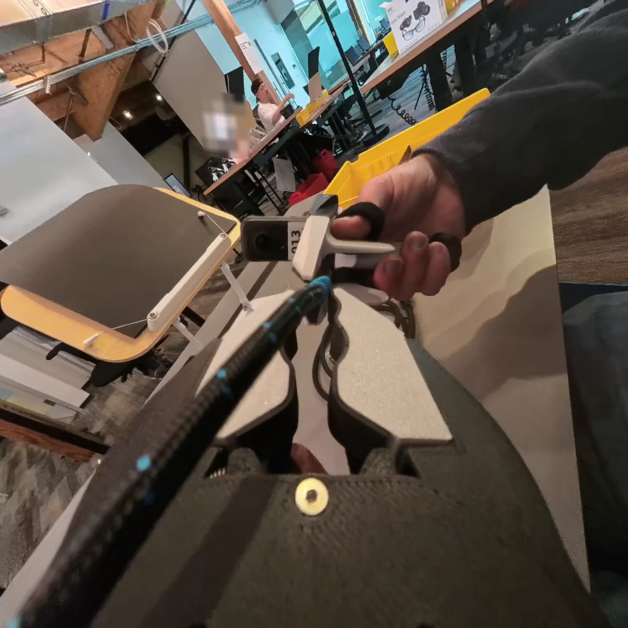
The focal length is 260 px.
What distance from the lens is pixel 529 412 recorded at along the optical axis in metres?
0.212

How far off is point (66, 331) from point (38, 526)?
2.819 m

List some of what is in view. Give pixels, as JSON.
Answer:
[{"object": "braided black HDMI cable", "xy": [217, 384]}]

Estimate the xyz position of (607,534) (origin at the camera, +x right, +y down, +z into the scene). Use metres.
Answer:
(0.211, 0.159, 0.189)

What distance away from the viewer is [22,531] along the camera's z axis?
81.93 inches

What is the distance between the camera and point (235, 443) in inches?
2.46

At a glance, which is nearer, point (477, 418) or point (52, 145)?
point (477, 418)

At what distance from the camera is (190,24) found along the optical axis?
4.735 m

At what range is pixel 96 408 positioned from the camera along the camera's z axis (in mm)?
2945

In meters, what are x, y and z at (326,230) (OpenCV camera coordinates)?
(0.008, -0.051, 0.162)

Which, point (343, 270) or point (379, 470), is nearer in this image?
point (379, 470)

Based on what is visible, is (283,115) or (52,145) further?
(52,145)

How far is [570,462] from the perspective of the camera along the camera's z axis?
18.3cm

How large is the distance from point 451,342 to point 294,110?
3.357 m

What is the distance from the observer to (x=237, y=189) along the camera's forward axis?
2558 millimetres

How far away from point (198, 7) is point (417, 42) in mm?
6146

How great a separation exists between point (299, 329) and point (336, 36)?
3.803 meters

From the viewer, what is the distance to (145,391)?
2.501 m
